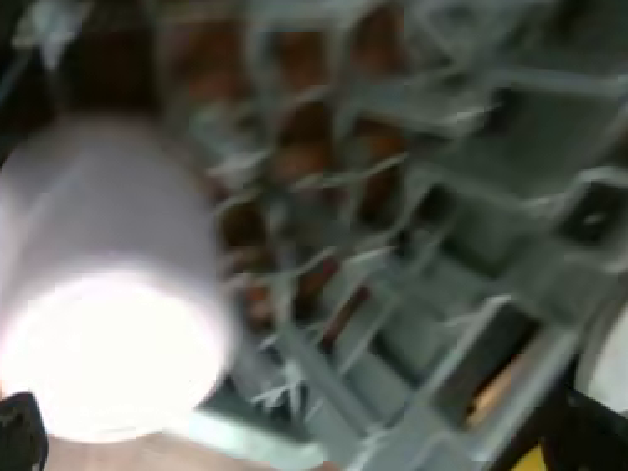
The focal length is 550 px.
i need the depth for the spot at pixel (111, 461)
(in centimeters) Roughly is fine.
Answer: 26cm
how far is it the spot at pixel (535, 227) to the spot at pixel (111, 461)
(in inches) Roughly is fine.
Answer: 9in
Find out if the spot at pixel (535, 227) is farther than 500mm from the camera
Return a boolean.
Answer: False
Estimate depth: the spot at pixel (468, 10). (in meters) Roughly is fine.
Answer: 0.24m
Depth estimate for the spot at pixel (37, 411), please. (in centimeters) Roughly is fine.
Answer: 9cm
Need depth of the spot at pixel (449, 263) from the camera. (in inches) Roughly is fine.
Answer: 10in
